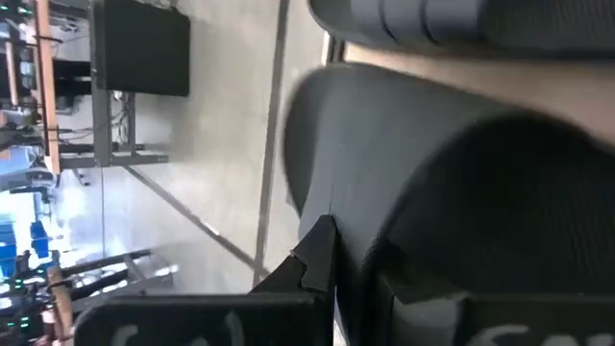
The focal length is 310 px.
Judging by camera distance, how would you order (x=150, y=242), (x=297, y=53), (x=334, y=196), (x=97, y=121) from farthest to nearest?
1. (x=150, y=242)
2. (x=97, y=121)
3. (x=297, y=53)
4. (x=334, y=196)

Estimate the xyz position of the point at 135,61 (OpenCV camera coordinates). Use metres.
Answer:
(-1.139, -0.744, 2.018)

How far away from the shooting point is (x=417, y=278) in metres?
0.064

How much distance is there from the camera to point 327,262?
0.234ft

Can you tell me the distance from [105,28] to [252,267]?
1.746 metres

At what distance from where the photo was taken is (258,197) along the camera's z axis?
195.0cm

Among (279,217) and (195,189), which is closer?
(279,217)

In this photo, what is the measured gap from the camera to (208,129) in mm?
2256

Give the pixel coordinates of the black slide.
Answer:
[433,173]

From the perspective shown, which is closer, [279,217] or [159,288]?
[279,217]

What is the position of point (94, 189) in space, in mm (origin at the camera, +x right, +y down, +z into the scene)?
(-2620, 170, 3751)

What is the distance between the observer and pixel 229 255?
7.281ft

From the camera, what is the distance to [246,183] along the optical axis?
201.9 centimetres

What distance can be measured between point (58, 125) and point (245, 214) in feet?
4.898

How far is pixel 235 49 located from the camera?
1.926 meters

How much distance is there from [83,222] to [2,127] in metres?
1.968

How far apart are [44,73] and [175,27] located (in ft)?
2.970

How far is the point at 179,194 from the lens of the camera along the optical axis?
2709 mm
